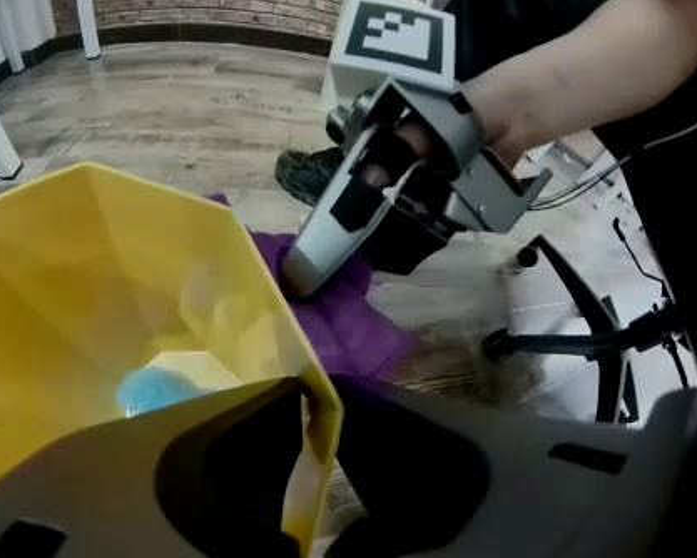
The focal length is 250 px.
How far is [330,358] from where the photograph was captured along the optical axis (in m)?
0.14

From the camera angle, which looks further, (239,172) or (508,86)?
(239,172)

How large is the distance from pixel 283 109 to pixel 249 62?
1.436 ft

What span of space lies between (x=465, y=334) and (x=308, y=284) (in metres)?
0.46

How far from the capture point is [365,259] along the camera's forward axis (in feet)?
0.54

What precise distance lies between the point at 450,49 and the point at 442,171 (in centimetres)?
6.9

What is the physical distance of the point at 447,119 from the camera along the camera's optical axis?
0.10 meters

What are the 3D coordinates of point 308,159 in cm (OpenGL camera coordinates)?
(-7.5, 23.6, -45.8)

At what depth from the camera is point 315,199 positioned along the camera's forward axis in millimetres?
495

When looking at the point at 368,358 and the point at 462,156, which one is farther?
the point at 368,358

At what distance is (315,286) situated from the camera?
13.8 cm

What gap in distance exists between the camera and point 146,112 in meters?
0.47

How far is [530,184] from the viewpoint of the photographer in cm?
14.0

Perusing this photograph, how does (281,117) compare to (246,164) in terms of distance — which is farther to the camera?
(281,117)

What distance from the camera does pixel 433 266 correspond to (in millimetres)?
551

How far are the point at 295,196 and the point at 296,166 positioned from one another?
0.207ft

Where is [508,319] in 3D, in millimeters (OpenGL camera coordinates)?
(386, -102, -568)

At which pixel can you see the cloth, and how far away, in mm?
(363,321), 149 mm
